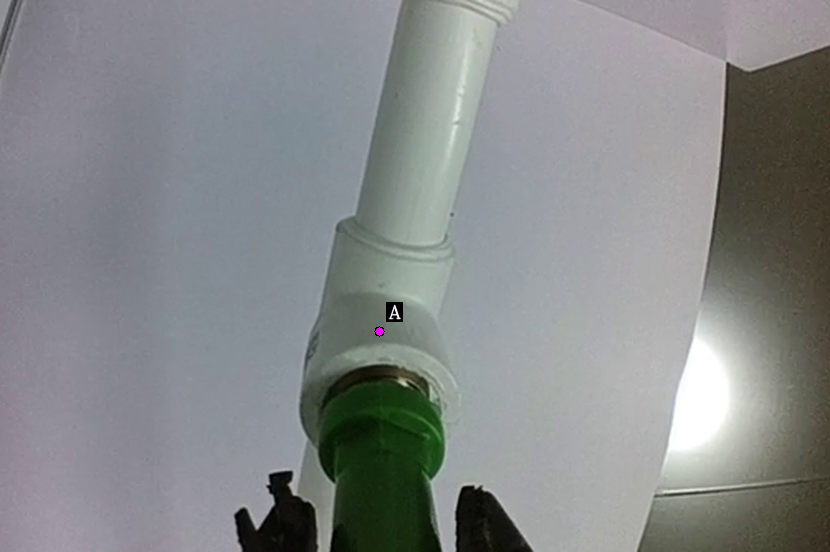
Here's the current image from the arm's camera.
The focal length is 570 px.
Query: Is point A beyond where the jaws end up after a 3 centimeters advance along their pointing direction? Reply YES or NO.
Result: YES
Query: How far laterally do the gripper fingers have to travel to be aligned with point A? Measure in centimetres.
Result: 0.3 left
